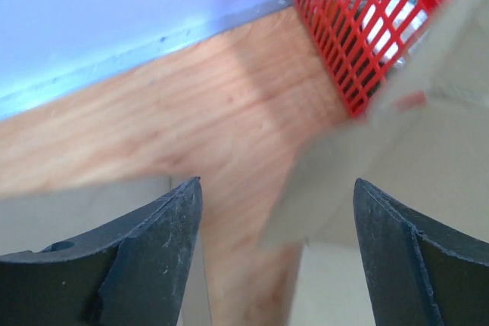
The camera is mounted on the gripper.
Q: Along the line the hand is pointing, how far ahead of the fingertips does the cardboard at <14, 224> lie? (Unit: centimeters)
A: 6cm.
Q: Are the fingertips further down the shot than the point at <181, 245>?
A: No.
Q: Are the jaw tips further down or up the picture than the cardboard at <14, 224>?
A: Up.
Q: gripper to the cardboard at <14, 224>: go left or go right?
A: Left.
